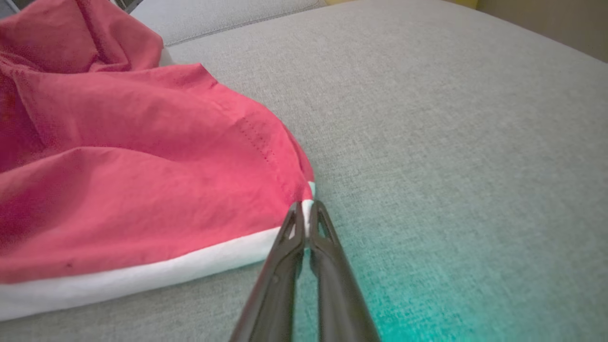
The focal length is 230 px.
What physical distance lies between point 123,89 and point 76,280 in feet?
0.322

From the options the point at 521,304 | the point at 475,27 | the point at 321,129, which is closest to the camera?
the point at 521,304

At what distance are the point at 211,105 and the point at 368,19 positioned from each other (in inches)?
8.75

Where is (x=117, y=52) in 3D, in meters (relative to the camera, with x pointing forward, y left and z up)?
(0.159, 0.132, 0.098)

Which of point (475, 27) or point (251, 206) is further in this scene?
point (475, 27)

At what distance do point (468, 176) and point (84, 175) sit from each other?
192 mm

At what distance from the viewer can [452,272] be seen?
0.093 metres

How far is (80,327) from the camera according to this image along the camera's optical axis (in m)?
0.094

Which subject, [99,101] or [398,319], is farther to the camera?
[99,101]

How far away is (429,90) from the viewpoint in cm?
15.4

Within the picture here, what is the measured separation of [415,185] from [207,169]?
0.106 meters

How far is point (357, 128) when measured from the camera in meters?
0.139

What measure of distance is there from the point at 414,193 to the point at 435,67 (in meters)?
0.119

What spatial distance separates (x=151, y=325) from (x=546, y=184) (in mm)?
188

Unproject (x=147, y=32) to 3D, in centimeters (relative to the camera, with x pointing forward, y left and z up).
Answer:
(17.7, 12.2, 12.3)

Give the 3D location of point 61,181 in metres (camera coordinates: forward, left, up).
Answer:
(0.111, 0.121, 0.004)

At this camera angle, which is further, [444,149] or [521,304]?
[444,149]

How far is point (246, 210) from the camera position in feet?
0.353

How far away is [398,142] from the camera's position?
130 mm

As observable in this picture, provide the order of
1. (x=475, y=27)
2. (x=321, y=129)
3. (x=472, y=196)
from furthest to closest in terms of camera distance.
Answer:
(x=475, y=27), (x=321, y=129), (x=472, y=196)

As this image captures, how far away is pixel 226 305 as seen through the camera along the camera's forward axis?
0.095 metres

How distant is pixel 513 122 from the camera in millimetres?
132

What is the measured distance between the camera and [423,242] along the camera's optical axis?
10.0 centimetres
